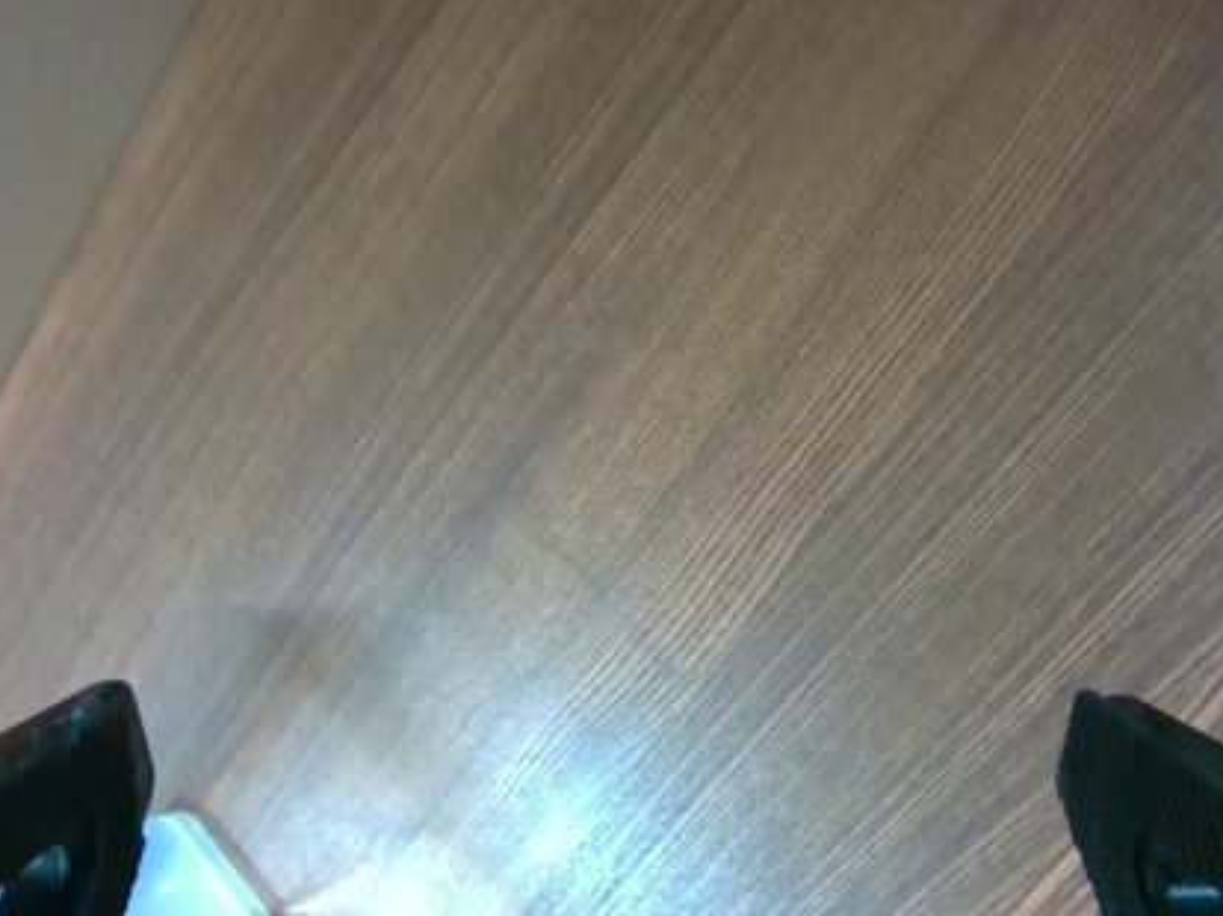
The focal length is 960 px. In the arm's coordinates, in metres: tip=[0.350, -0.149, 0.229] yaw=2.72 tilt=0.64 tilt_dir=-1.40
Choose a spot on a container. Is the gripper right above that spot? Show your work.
Container: pixel (181, 873)
Spot straight below the gripper: (913, 549)
Offset right in the image ≈ -0.303 m
Offset up in the image ≈ -0.149 m
Image right, in the arm's axes = (cos(yaw), sin(yaw)) = (cos(2.72), sin(2.72)) = (-0.912, 0.409)
Image up, in the arm's axes = (-sin(yaw), cos(yaw)) = (-0.409, -0.912)
Move = offset right × image right + offset up × image up = -0.303 × (-0.912, 0.409) + (-0.149) × (-0.409, -0.912) = (0.337, 0.012) m
Target = tip + move = (0.350, -0.149) + (0.337, 0.012) = (0.687, -0.137) m
Length of the move = √(0.337² + 0.012²) = 0.337 m
Lined up (within 0.02 m)? 0.337 ≥ 0.02, so no
